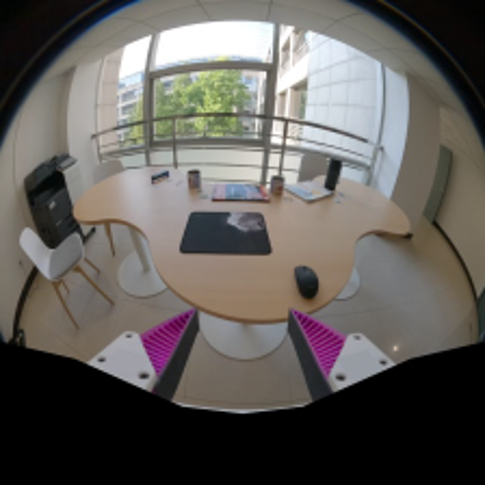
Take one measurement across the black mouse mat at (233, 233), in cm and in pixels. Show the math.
True size ≈ 29.3 cm
Edges: (185, 233), (267, 233)
Size in the image = 267 - 185 = 82 px
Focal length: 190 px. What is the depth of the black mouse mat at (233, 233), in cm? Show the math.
Depth = focal length * true size / size in the image = 190 * 29.3 / 82 = 67.9 cm
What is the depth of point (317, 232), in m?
0.705
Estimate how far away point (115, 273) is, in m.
1.360
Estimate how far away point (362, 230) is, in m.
0.751
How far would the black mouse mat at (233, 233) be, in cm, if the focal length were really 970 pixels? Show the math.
Depth = focal length * true size / size in the image = 970 * 29.3 / 82 = 346.6 cm
